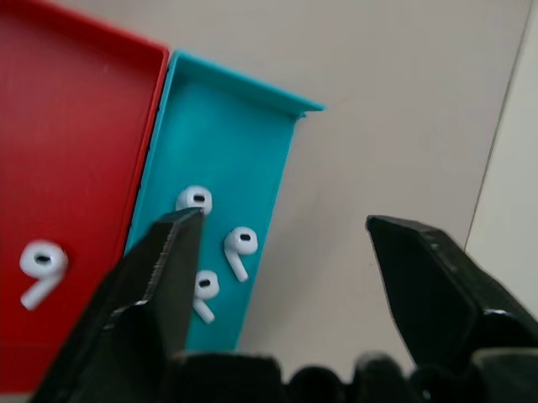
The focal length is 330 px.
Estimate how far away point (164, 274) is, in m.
0.066
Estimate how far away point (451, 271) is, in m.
0.066
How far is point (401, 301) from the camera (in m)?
0.083
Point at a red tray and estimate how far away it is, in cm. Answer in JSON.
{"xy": [81, 80], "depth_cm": 13.9}
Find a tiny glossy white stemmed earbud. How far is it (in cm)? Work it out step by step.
Pixel: (241, 241)
Endpoints: (232, 269), (246, 227)
Size in the image = sqrt((246 - 232)^2 + (269 - 227)^2) = 44 px
True size: about 2.4 cm
Depth = focal length * true size / size in the image = 330 * 2.4 / 44 = 18.0 cm
